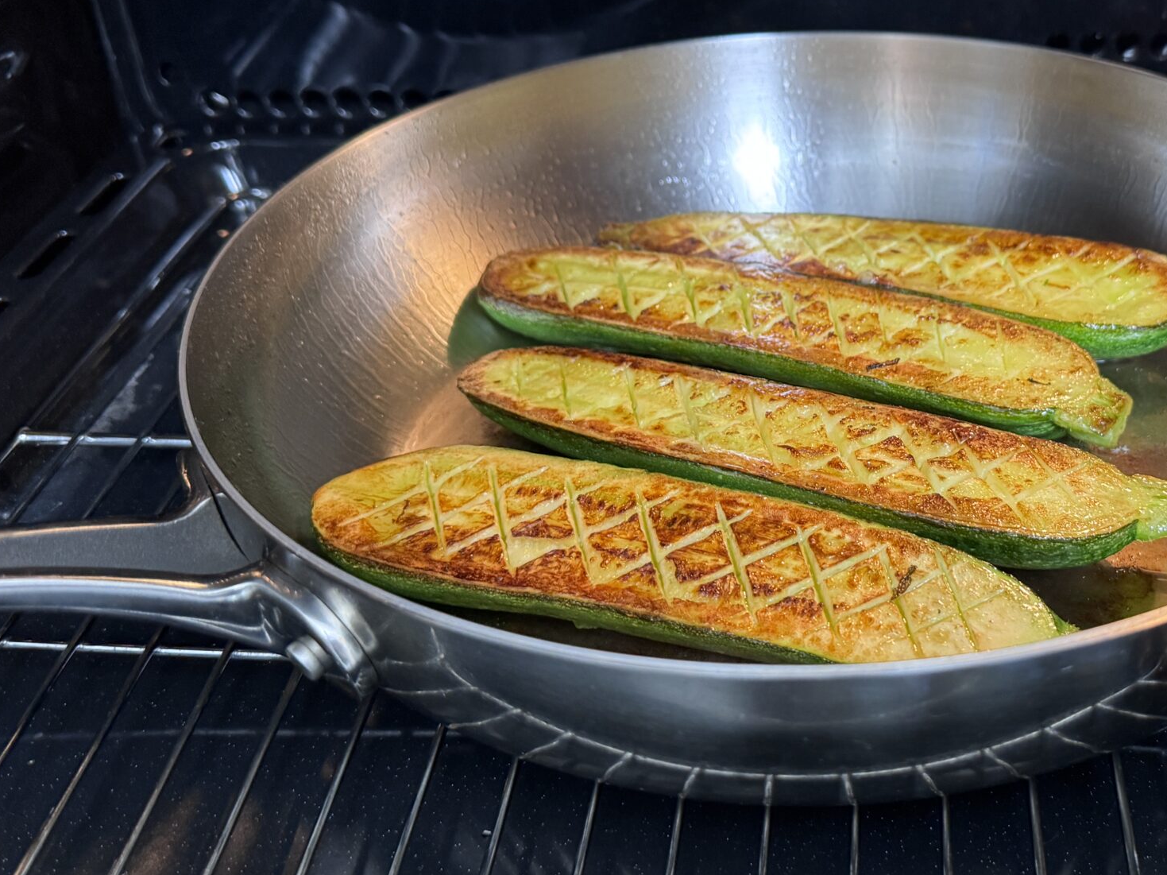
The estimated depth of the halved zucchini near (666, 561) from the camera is 40.4 cm.
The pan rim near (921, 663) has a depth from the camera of 33.3 cm.
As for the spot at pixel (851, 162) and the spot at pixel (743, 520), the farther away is the spot at pixel (851, 162).
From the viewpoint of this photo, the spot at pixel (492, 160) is 56.3 cm away.
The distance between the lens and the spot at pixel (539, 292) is 51.5 cm.
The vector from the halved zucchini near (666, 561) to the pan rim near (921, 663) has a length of 9.0 cm.
